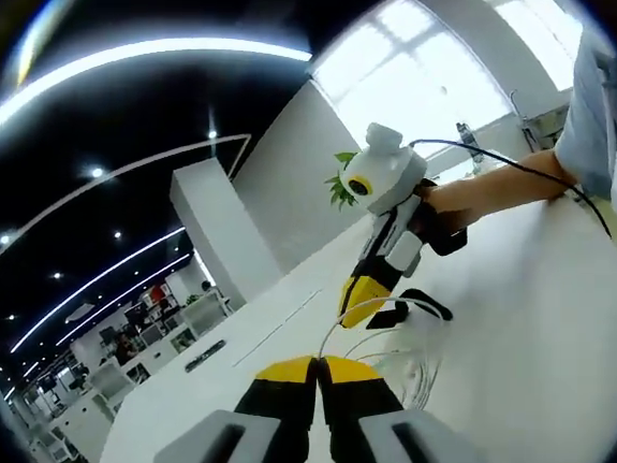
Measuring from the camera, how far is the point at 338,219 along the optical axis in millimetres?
2971

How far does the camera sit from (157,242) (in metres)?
4.20

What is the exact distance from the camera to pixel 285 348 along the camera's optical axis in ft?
1.05

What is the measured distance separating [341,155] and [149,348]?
106.05 inches

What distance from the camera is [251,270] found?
284.5cm

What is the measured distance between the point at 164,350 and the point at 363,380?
235.7cm

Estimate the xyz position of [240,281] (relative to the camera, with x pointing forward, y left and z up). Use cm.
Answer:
(270.6, 84.7, -61.8)

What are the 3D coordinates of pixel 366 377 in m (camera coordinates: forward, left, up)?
(0.076, -0.023, -0.058)

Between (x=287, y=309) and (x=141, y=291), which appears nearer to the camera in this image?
(x=287, y=309)

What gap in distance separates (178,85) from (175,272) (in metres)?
4.07

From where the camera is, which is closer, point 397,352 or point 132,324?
point 397,352

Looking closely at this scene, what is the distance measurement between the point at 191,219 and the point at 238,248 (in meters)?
0.78

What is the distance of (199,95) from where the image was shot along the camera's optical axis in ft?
6.61

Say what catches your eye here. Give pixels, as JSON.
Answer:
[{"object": "black Velcro strap", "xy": [413, 293]}]

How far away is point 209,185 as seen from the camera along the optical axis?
2875mm

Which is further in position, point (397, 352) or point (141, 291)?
point (141, 291)

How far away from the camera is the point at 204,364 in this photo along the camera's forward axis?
0.45m

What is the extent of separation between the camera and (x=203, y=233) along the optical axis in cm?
267.7
